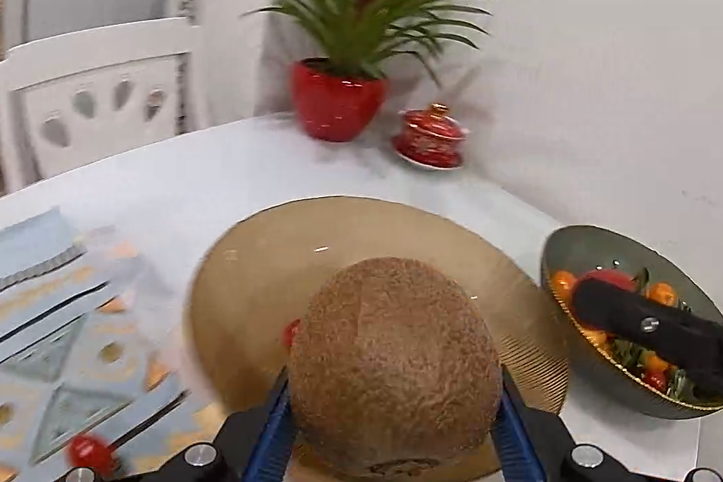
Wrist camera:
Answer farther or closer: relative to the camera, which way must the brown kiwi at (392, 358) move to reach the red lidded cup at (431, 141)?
farther
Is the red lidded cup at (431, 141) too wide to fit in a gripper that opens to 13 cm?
no
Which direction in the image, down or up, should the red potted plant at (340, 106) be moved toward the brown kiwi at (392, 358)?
down
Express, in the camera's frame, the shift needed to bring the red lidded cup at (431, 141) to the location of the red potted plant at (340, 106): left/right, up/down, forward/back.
left 13.3 cm / up 5.4 cm / back 0.2 cm
